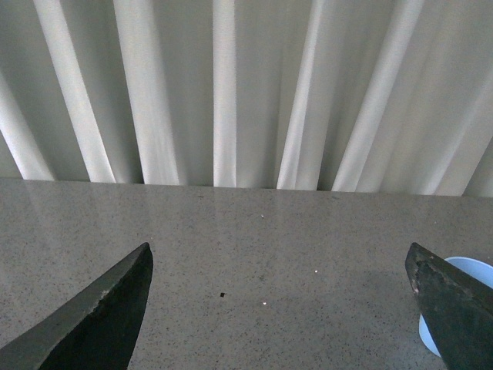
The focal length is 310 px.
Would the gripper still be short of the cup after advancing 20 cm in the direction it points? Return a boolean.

false

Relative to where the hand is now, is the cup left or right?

right

